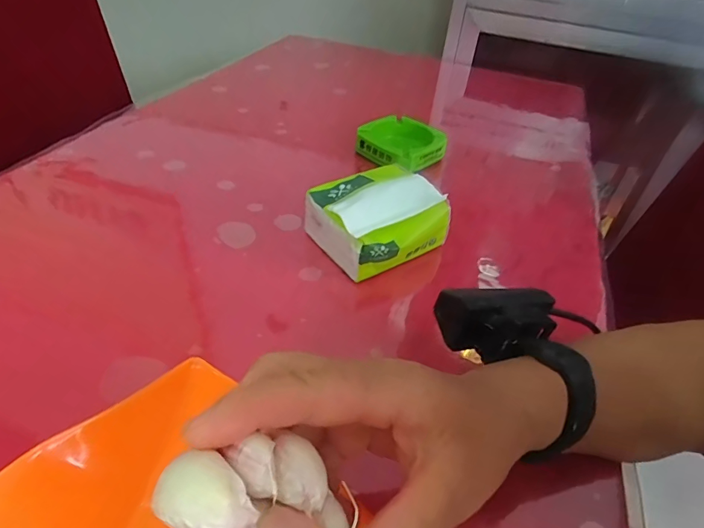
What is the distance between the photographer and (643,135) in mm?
992

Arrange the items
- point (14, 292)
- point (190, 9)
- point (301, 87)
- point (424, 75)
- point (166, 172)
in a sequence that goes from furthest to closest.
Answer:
point (190, 9) > point (301, 87) > point (424, 75) > point (166, 172) > point (14, 292)

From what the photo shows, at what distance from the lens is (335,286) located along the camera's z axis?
14.98 inches

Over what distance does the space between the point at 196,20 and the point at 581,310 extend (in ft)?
4.668

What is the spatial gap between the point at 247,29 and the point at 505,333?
1.373m

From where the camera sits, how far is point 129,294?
36.1cm

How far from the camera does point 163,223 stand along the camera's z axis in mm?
409

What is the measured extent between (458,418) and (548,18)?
33.52 inches

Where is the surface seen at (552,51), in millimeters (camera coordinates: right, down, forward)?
(385, -408, 828)

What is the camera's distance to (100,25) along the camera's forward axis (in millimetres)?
807

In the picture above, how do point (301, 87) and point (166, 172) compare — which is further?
point (301, 87)

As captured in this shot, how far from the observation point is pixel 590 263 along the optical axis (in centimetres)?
41.0

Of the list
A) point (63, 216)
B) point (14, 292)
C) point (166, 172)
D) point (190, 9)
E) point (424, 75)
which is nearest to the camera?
point (14, 292)

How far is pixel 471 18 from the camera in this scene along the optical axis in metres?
0.797

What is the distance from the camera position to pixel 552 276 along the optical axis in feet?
1.369

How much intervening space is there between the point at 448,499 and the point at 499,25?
2.933 ft

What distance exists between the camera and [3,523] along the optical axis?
7.12 inches

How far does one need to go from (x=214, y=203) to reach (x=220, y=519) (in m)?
0.367

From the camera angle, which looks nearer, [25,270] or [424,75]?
[25,270]

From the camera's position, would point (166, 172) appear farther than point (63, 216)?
Yes

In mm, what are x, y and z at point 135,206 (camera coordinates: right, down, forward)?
(-216, -57, 429)

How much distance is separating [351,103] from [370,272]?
731 millimetres

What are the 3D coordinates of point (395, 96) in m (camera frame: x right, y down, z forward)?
(0.093, -0.355, 0.915)
